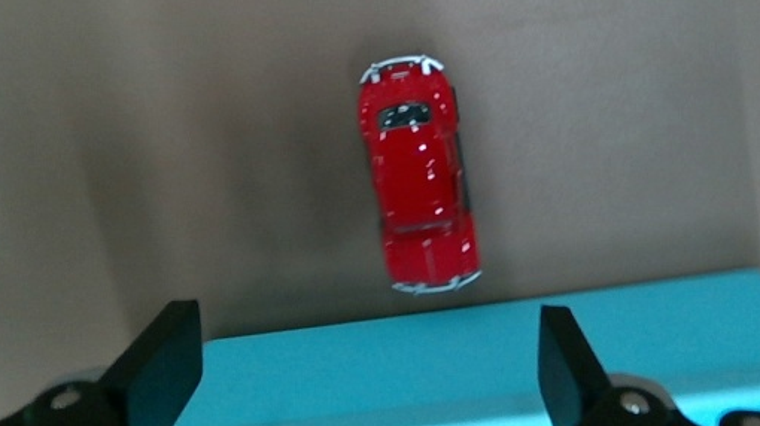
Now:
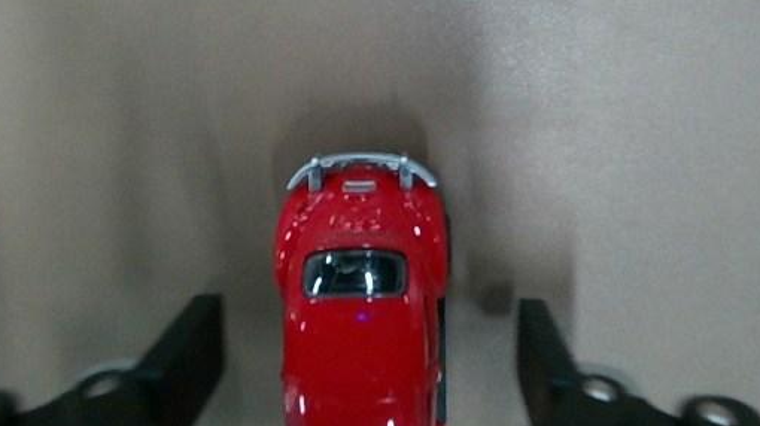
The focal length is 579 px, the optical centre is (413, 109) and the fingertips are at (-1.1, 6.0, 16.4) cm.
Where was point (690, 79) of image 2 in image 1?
out of view
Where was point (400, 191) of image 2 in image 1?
[423, 75]
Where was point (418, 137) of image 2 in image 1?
[429, 44]
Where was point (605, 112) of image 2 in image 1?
[539, 14]
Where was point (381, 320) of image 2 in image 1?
[420, 136]
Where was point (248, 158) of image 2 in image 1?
[333, 66]
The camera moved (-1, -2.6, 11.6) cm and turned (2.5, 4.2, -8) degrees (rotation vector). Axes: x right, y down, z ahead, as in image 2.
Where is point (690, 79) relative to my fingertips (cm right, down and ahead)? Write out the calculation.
Match in image 1: out of view, so can't triangulate
Depth by eye ≈ 16.0 cm
Right of the camera = (x - centre x) * depth / focal length = (690 - 413) * 16.0 / 579 = 7.7 cm
Down from the camera = (y - centre y) * depth / focal length = (79 - 109) * 16.0 / 579 = -0.8 cm
From the fingertips = (right, down, depth) - fingertips = (7.7, -0.8, 16.0) - (-1.1, 6.0, 16.4) = (8.8, -6.8, -0.4) cm
Between the fingers? no
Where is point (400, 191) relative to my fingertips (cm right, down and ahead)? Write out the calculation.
Match in image 1: (423, 75)
Lens distortion: small
Without the rotation = (423, 75) rotated by (-2.5, -4.2, 8) degrees = (384, 99)
Parallax in y = 99 - 191 = -92 px
Pixels from centre = 99 - 109 = -10 px
Depth = (focal length * move down - pixels from centre * move ahead) / parallax = (579 * (-2.6) - (-10) * 11.6) / (-92) = (-1505.4 - (-116)) / (-92) = -1389.4 / (-92) = 15.1 cm
Right of the camera = (x - centre x) * depth / focal length = (400 - 413) * 15.1 / 579 = -0.3 cm
Down from the camera = (y - centre y) * depth / focal length = (191 - 109) * 15.1 / 579 = 2.1 cm
From the fingertips = (right, down, depth) - fingertips = (-0.3, 2.1, 15.1) - (-1.1, 6.0, 16.4) = (0.8, -3.9, -1.3) cm
Between the fingers? no
